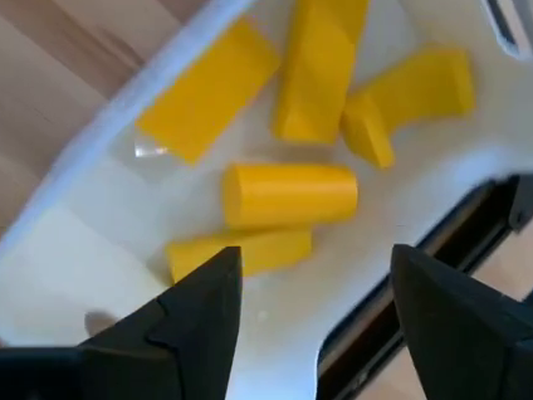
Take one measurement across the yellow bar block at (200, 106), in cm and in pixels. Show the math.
Actual size: about 6.3 cm
Edges: (162, 145), (266, 41)
Size in pixels = sqrt((266 - 162)^2 + (145 - 41)^2) = 147 px
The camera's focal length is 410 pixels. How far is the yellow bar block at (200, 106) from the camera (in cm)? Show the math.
Distance from the camera = focal length * actual size / size in pixels = 410 * 6.3 / 147 = 17.6 cm
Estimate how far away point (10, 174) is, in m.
0.17
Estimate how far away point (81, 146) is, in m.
0.17
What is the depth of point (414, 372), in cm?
34.4
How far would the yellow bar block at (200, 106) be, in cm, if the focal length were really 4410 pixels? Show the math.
Distance from the camera = focal length * actual size / size in pixels = 4410 * 6.3 / 147 = 189.0 cm
